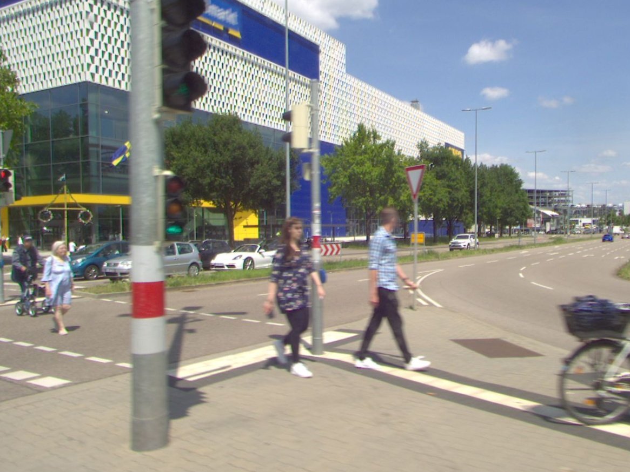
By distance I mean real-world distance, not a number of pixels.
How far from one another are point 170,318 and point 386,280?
2894mm

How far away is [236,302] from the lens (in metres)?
13.5

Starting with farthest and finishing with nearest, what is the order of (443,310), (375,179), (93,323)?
(375,179), (443,310), (93,323)

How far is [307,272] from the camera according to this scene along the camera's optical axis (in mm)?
6092

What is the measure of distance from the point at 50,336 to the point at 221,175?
1212 inches

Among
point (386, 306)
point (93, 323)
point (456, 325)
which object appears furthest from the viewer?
point (93, 323)

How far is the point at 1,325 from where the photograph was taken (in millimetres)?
10040

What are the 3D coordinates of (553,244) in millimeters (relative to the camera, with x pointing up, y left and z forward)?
(-1163, -34890, 75062)

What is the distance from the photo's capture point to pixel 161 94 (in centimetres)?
361

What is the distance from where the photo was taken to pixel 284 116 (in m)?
6.91

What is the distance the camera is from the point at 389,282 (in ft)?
20.2

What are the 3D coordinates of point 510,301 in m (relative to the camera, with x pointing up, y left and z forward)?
(-1.69, -5.27, 13.90)

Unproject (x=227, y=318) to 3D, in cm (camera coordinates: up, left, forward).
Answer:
(-157, 169, 1060)

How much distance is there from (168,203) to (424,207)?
71517 mm

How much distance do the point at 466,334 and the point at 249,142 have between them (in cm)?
3397

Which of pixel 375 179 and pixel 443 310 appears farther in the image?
pixel 375 179

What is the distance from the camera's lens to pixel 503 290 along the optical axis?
16990mm

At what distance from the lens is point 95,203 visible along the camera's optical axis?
52.7 meters

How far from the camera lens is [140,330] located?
923 centimetres

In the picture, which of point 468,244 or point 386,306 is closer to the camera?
point 386,306

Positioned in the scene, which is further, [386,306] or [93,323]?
[93,323]

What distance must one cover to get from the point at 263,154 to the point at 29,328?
116ft

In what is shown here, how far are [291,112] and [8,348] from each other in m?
5.05
